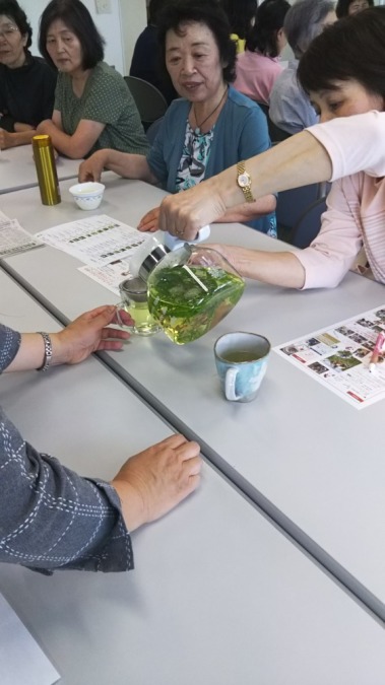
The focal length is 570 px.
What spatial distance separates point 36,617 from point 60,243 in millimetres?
1036

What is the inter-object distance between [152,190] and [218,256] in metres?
0.97

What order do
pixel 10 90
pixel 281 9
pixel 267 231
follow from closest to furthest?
pixel 267 231, pixel 10 90, pixel 281 9

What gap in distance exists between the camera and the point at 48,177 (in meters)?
1.68

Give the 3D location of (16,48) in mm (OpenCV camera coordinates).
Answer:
(-813, -1363, 2619)

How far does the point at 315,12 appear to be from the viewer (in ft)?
8.53

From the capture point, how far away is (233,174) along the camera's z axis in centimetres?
98

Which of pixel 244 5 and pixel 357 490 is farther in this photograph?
pixel 244 5

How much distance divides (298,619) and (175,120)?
1.65 metres

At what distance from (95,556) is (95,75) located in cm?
194

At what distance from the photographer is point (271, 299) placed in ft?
3.79

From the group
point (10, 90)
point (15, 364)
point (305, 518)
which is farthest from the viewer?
point (10, 90)

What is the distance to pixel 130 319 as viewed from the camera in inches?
42.0

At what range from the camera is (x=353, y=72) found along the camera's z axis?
103cm

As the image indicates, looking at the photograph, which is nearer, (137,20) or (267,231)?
(267,231)

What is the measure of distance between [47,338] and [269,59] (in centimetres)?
285

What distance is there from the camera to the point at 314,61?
41.8 inches

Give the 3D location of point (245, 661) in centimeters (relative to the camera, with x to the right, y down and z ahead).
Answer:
(5, 31, 54)

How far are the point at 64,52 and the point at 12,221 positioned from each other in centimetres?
84

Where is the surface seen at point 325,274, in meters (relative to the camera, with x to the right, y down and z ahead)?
(0.27, -0.14, 1.16)

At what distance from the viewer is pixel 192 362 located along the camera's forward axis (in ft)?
3.20

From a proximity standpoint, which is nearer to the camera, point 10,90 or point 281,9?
point 10,90

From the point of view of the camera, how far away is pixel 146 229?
4.90 ft
